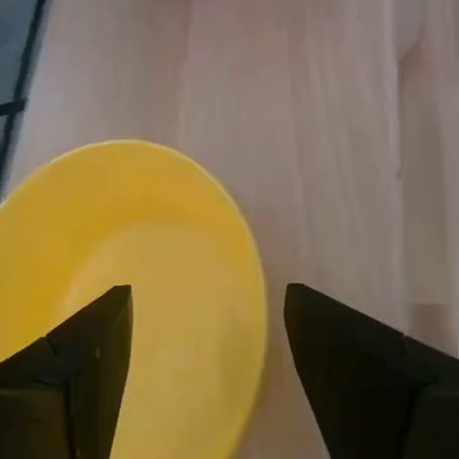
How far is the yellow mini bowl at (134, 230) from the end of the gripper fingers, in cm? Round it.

7 cm

